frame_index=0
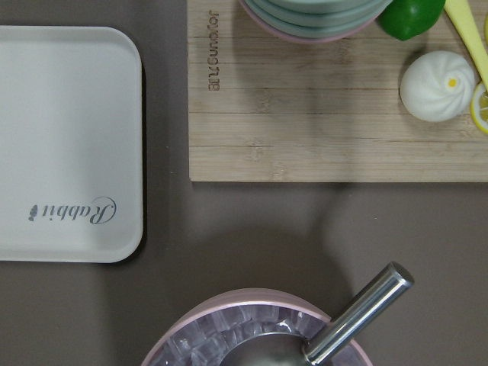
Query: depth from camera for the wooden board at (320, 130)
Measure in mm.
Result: 328
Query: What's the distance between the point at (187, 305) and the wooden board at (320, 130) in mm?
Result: 222
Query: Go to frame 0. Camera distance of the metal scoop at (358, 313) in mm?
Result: 220
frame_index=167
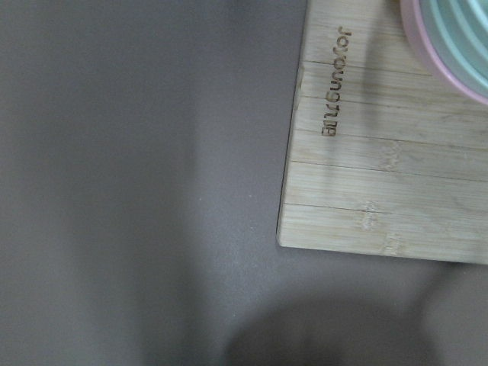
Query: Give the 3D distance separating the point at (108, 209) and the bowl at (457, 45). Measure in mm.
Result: 245
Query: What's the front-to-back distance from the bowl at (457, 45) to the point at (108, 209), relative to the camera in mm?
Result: 111
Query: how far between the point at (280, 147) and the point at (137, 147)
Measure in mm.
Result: 106
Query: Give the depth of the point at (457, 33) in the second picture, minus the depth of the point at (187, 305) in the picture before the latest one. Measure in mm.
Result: -209
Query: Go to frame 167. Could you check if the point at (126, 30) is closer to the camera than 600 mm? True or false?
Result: True.
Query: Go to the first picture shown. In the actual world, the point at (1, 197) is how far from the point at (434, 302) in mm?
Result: 452
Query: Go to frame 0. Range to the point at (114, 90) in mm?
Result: 342
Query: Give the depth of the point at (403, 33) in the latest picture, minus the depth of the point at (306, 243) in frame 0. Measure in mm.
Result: -124
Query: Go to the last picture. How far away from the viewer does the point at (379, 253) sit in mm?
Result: 266
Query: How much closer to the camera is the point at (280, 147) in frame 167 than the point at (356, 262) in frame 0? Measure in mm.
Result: 93
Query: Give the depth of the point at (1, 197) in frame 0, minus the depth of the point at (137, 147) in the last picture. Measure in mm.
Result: 93
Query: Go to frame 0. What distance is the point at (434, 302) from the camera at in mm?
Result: 359
